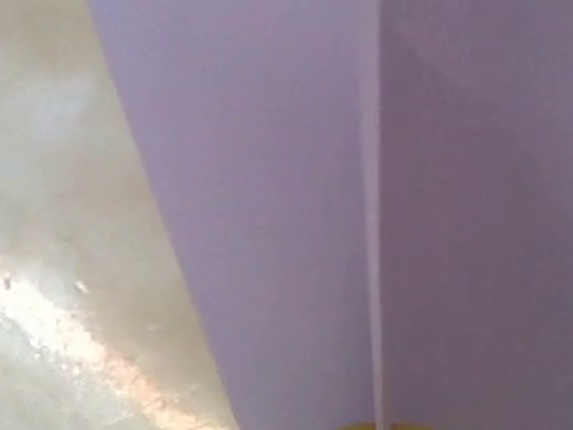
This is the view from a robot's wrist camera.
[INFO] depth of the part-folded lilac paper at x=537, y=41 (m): 0.099
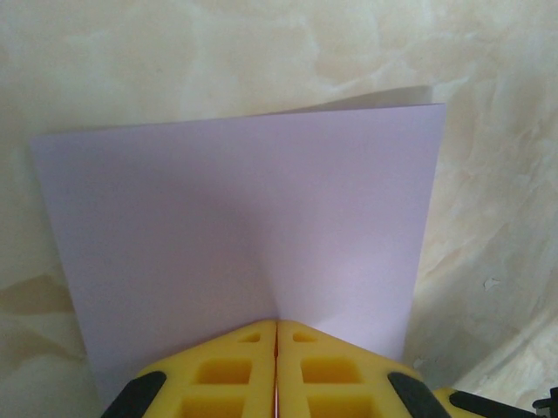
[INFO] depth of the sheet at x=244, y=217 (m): 0.078
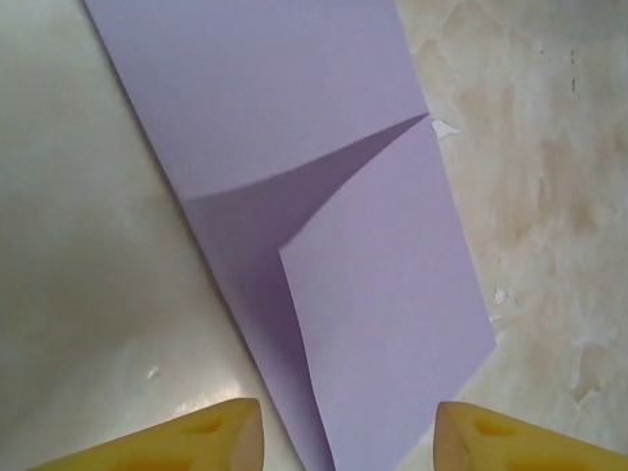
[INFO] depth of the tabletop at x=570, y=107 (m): 0.253
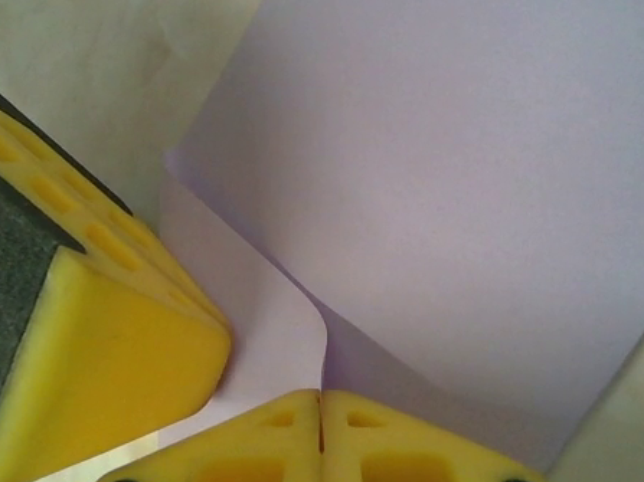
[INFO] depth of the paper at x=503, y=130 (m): 0.094
